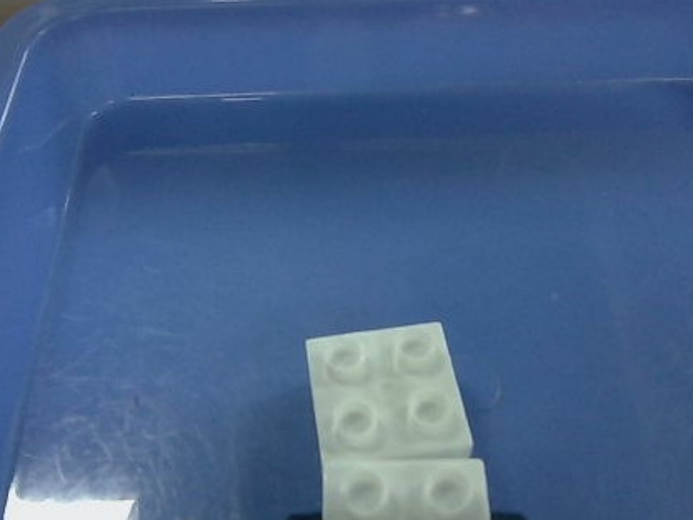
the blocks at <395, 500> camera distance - 15 centimeters
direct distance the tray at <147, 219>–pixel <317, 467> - 9 centimeters
